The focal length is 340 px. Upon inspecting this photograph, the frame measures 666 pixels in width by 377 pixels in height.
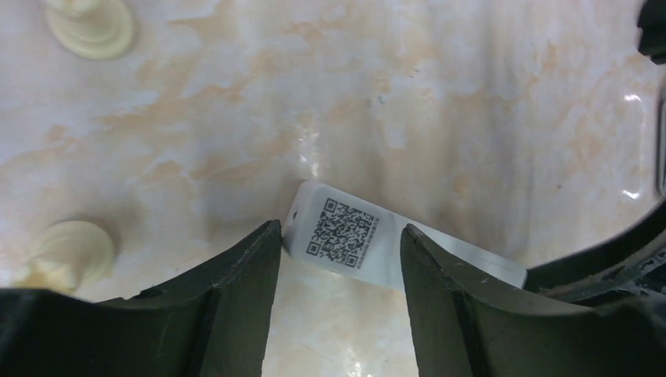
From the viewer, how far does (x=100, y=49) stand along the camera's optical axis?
11.7cm

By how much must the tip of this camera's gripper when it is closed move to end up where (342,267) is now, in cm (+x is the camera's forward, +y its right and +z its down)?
(0.6, 0.2, 1.7)

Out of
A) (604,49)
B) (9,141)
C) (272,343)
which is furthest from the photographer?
(604,49)

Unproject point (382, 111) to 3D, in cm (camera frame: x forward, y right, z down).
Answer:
(17.4, 2.2, -3.9)

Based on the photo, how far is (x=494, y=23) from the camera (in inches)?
7.92

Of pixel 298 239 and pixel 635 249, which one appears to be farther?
pixel 635 249

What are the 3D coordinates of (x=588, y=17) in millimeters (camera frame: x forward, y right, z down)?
(239, 178, -122)

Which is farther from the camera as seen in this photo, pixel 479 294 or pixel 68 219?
pixel 68 219

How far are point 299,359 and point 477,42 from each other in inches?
7.88

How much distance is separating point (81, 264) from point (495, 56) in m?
0.23

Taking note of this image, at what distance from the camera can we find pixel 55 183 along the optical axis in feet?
0.39

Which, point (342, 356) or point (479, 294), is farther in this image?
point (342, 356)

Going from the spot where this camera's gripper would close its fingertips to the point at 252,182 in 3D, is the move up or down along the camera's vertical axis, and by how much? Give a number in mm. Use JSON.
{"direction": "up", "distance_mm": 22}

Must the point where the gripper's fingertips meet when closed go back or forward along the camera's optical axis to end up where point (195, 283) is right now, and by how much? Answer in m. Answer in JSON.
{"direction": "back", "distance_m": 0.067}

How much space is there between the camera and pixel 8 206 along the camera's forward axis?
0.12 m

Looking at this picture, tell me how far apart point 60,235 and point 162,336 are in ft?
0.30

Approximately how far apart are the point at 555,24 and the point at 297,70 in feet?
0.61

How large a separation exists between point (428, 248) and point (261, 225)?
7.7cm

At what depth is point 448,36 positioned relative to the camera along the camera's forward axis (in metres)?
0.19

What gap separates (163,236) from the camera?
137 mm

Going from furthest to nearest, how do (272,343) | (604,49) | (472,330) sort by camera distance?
(604,49) > (272,343) > (472,330)

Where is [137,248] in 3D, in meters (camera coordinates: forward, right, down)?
(0.133, -0.080, 0.024)

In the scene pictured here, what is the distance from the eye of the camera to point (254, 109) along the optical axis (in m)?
0.15

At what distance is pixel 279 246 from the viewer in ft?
0.48

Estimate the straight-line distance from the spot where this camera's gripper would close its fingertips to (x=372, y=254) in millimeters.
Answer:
22

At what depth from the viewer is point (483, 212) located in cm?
21.4

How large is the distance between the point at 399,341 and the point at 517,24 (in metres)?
0.21
